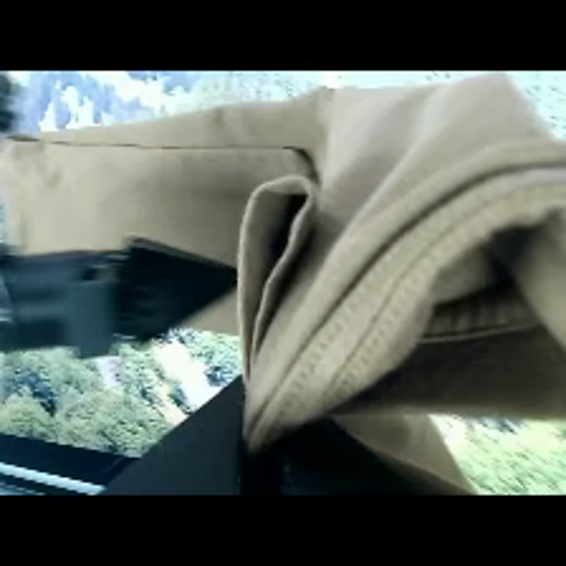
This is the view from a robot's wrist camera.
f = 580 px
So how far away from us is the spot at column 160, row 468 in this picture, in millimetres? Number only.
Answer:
107
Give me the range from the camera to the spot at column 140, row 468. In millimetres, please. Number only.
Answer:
108
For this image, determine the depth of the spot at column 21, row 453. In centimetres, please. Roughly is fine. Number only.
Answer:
67
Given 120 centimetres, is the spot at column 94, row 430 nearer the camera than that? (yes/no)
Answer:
Yes.
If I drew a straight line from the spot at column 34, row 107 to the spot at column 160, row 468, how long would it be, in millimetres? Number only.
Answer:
540
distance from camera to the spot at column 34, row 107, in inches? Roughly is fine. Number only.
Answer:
22
